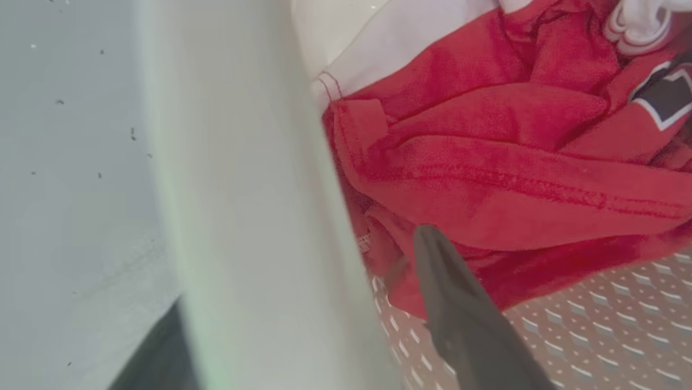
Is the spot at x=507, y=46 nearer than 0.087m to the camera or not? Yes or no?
No.
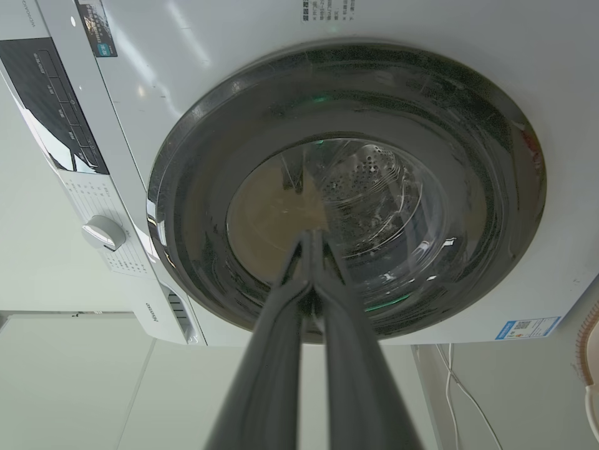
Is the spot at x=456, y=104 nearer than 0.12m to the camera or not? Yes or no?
No.
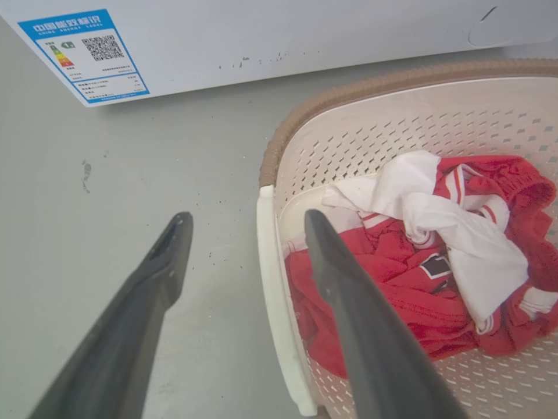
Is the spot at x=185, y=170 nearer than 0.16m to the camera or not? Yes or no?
No.
